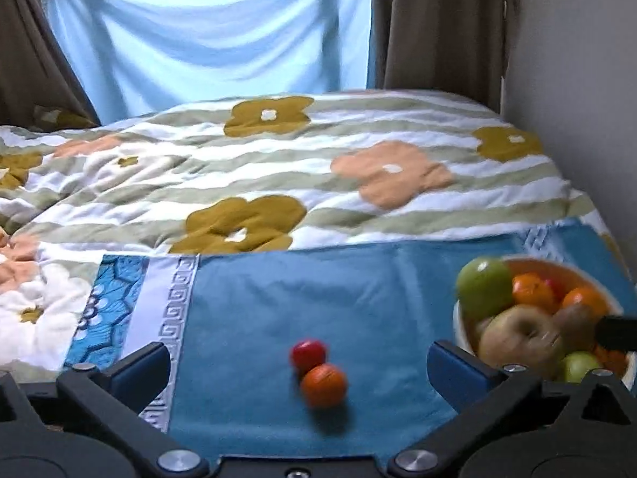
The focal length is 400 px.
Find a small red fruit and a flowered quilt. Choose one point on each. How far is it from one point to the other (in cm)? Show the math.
Small red fruit: pixel (308, 355), depth ≈ 34.0 cm
Flowered quilt: pixel (359, 161), depth ≈ 98.8 cm
Difference in the image plane ≈ 35.1 cm
Depth difference = 98.8 - 34.0 = 64.8 cm
Distance = sqrt(difference in the image plane^2 + depth difference^2) = sqrt(35.1^2 + 64.8^2) = 73.7 cm
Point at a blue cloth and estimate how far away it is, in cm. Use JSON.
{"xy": [386, 290], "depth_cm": 42.3}
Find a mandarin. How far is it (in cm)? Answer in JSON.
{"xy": [324, 384], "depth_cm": 31.4}
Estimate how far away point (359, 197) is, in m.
0.878
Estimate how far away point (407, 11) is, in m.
1.240
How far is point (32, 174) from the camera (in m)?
1.013
